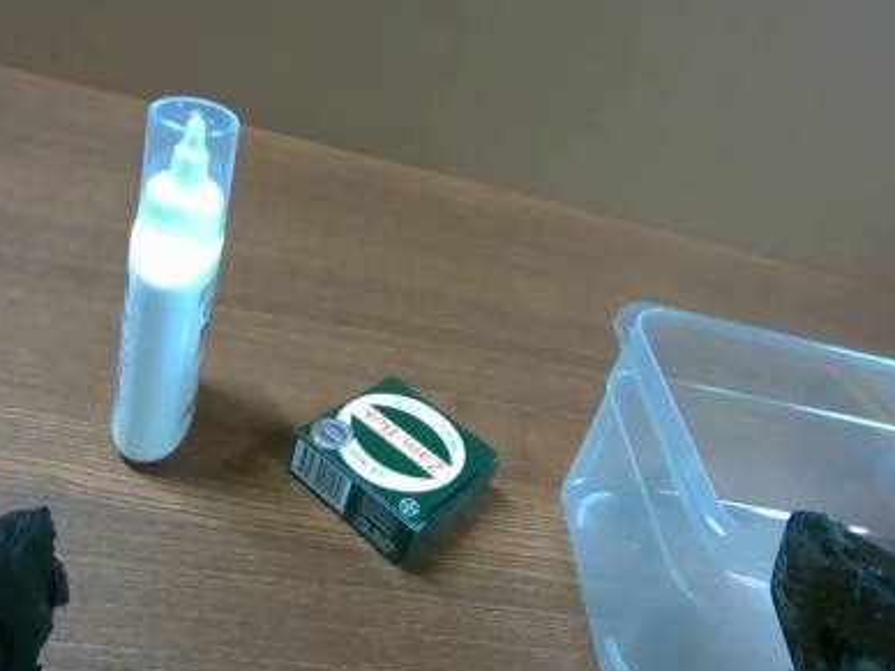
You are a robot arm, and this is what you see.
Quick one: is the small green box under 100 millimetres wide?
Answer:
yes
